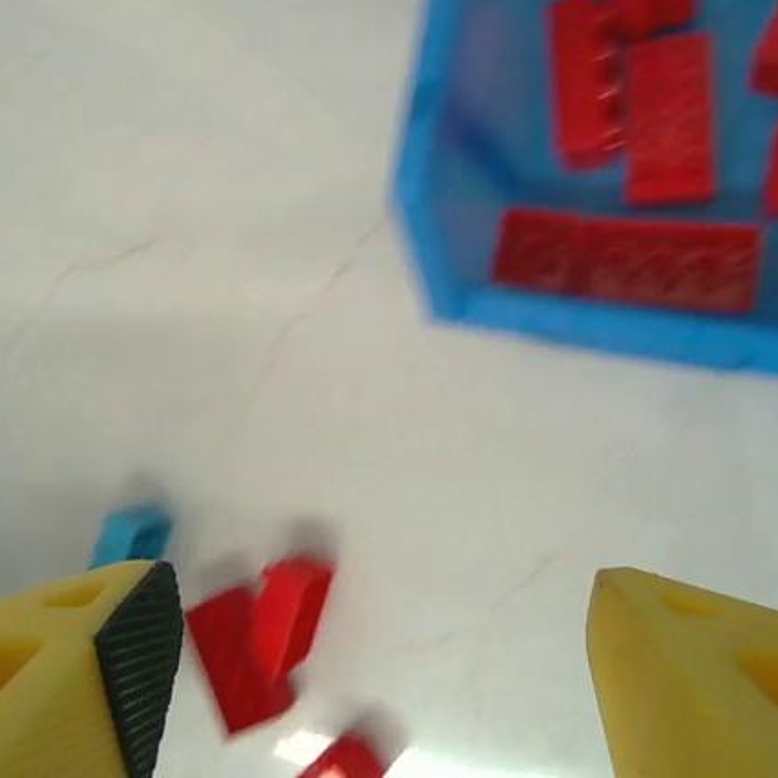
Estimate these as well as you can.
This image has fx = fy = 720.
Does the blue bin seen at (420, 176) lie on the left-hand or right-hand side of the gripper?
=> right
Along the approach vector, what's the offset from the TCP to the blue bin seen at (420, 176) in cm?
=> 15.7
